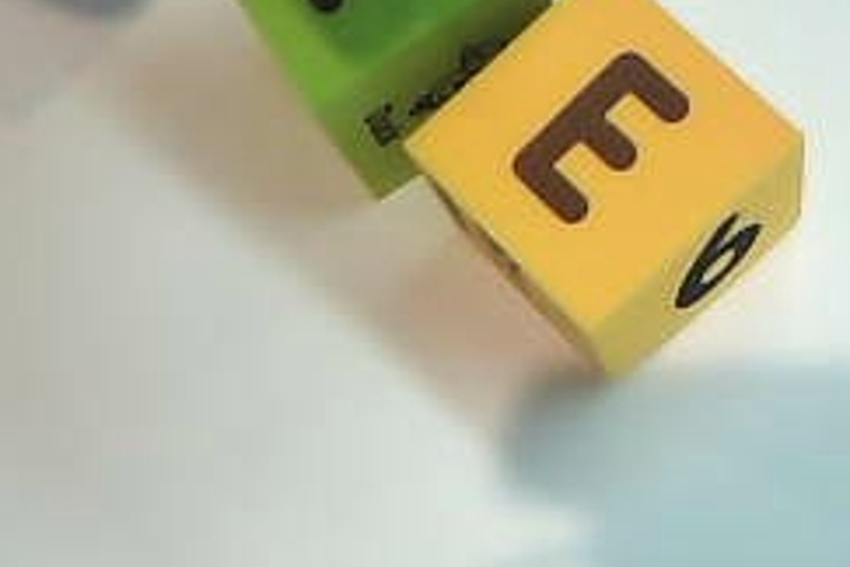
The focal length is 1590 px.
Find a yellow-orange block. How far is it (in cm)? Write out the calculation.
Position in the image: (627, 176)
Opposite edges: (508, 45), (727, 281)
Span in pixels = √((727 − 508)² + (281 − 45)²) = 322 px
Actual span ≈ 6.1 cm
Depth = focal length × actual span / span in pixels = 1590 × 6.1 / 322 = 30.1 cm
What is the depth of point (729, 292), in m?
0.32
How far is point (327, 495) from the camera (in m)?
0.33
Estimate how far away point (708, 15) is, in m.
0.33
